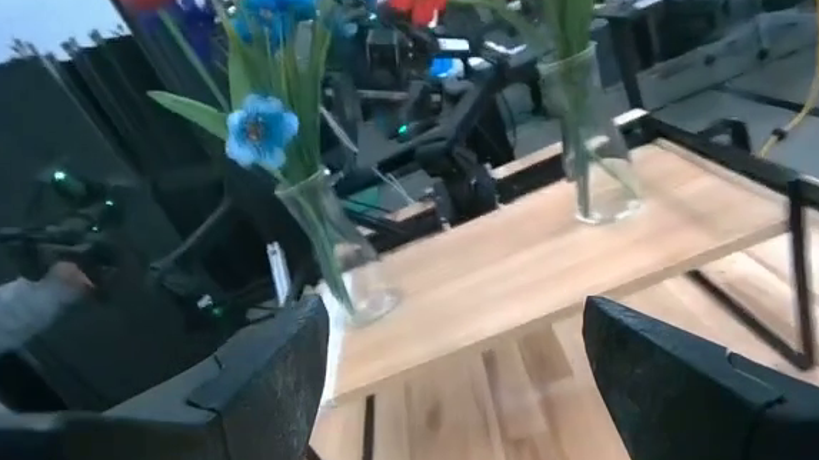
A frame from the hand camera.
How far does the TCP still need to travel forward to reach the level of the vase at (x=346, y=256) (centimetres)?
Approximately 28.0 cm.
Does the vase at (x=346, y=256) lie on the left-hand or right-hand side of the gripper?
Left.
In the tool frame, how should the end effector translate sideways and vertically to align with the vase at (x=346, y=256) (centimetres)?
Left 7.7 cm, then down 10.8 cm.
